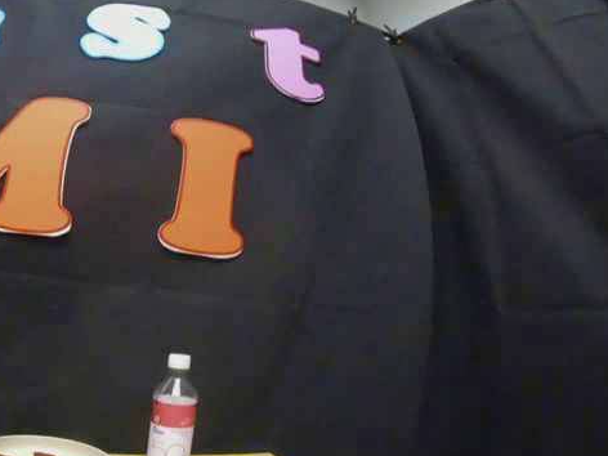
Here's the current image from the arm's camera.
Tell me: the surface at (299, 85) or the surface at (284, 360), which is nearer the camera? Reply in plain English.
The nearer one is the surface at (284, 360).
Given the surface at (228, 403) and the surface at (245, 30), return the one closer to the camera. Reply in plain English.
The surface at (228, 403), by the look of it.
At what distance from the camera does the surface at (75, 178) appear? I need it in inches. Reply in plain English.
25.3 inches, roughly.
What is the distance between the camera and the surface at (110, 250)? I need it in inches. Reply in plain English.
Somewhere near 25.0 inches.
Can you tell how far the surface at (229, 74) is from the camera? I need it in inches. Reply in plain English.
34.1 inches or so.
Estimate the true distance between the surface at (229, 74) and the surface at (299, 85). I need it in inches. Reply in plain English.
Estimated: 6.5 inches.
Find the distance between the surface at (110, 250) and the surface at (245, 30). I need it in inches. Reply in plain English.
It comes to 28.0 inches.
